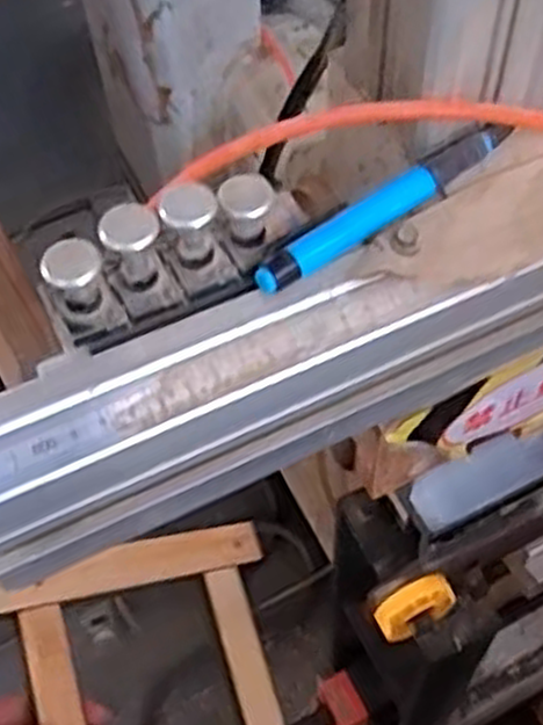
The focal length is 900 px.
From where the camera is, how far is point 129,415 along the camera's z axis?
1.011 feet

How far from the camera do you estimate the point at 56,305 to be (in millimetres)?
322

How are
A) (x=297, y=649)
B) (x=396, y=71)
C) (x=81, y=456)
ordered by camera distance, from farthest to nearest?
1. (x=297, y=649)
2. (x=396, y=71)
3. (x=81, y=456)

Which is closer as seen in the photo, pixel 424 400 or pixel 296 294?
pixel 296 294

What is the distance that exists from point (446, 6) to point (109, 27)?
761 mm

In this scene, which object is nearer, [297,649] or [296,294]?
[296,294]

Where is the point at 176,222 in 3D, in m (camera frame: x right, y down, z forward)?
(-0.031, -0.047, 0.303)

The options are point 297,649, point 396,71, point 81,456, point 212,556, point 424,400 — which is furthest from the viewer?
point 297,649

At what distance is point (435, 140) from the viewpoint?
0.347 meters

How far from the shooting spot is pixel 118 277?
0.325 m

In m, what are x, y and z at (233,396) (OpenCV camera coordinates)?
(-0.013, 0.012, 0.316)

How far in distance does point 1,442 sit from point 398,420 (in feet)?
0.558

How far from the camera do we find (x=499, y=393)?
42.5cm

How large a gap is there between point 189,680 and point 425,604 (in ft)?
3.511

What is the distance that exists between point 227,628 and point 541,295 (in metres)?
0.325

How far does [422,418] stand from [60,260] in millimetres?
178

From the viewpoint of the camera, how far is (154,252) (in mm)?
321

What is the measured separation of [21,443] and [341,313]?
11.8cm

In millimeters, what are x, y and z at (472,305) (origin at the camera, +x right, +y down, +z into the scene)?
(77, -22, 341)

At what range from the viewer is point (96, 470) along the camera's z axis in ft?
1.015

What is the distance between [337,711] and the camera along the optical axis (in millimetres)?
889

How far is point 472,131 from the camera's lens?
35.0 cm
